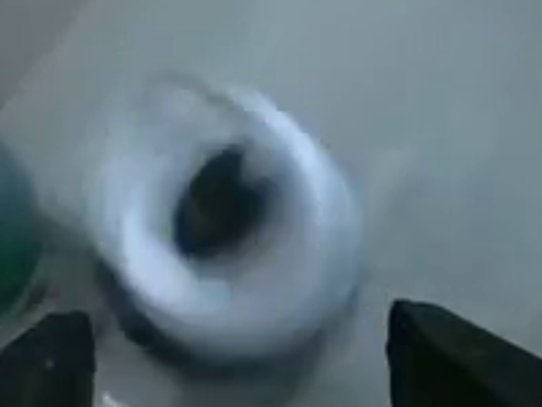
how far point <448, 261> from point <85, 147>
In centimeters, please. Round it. Straight line: 8 cm.
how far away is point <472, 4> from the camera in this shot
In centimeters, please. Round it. Estimated at 20 cm.
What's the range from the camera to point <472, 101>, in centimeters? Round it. 20 cm from the camera.
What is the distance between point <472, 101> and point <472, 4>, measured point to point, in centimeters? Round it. Estimated: 2 cm.
